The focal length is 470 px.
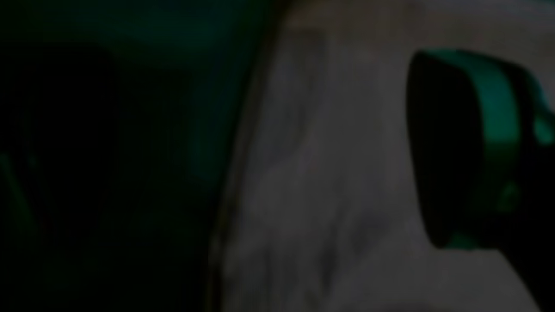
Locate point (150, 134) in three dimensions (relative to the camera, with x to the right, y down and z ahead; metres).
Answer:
(-0.034, -0.006, 0.125)

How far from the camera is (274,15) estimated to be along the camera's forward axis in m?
0.126

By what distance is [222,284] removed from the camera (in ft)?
0.490

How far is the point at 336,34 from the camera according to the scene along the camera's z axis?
5.40 inches

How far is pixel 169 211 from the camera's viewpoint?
0.137 m

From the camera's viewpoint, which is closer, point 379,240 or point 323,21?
point 323,21

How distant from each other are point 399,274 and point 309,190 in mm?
61

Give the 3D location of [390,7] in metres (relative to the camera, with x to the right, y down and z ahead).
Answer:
(0.035, -0.046, 0.141)

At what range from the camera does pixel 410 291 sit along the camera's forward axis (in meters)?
0.192

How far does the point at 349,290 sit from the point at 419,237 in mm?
33

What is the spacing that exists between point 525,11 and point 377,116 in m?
0.071

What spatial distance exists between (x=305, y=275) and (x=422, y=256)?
5.3cm

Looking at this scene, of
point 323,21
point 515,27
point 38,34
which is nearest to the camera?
point 38,34

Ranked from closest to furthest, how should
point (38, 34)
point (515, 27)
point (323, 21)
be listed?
point (38, 34) < point (323, 21) < point (515, 27)

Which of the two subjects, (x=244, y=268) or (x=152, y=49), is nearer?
(x=152, y=49)

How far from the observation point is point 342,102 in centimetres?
14.6

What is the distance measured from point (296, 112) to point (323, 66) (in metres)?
0.016

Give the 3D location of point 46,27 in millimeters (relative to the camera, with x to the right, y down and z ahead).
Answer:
(-53, -30, 104)

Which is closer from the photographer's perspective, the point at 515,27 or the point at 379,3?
the point at 379,3

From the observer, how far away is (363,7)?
0.451ft

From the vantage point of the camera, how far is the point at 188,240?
14.2cm

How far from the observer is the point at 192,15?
11.7cm
